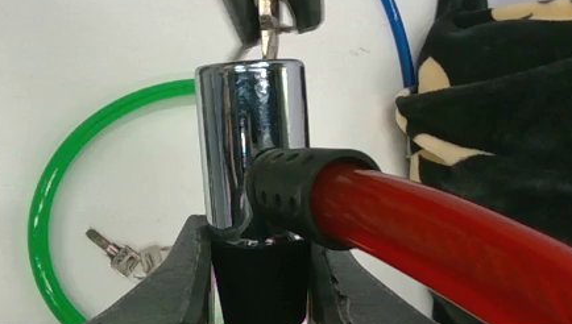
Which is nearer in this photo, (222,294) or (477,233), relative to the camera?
(477,233)

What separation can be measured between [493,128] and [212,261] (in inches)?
16.82

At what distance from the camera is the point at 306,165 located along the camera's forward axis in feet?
0.323

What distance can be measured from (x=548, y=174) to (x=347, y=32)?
0.239m

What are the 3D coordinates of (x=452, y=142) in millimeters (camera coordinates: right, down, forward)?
(148, -17, 512)

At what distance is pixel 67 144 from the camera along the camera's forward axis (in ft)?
1.240

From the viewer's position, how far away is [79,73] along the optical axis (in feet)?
1.336

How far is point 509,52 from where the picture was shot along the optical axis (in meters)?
0.527

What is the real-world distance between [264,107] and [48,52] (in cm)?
33.1

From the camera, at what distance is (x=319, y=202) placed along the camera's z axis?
9.3cm

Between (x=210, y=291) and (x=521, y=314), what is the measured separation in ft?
0.194

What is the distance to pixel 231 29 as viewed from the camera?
1.626 ft

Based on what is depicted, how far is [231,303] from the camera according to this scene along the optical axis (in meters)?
0.125

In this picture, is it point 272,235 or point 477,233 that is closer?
point 477,233

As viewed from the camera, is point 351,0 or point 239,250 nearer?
point 239,250

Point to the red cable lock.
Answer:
(508, 256)

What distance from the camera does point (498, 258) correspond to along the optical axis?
6.7cm

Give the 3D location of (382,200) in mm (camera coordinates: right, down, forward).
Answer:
(14, 6, 83)
